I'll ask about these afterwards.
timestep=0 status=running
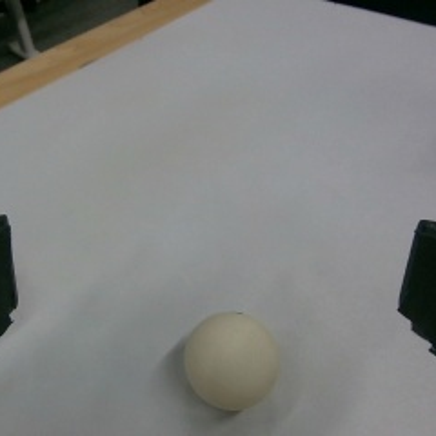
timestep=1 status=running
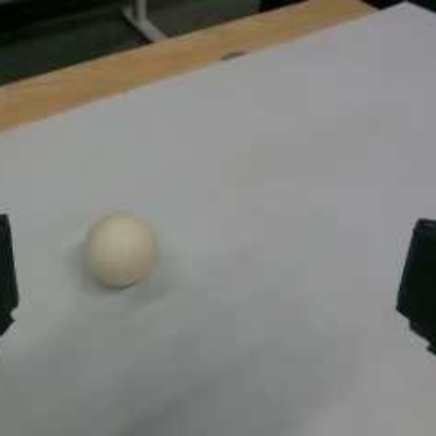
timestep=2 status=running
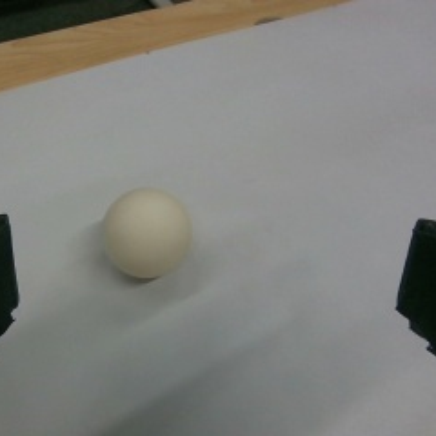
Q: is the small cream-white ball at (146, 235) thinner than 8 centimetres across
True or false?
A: True
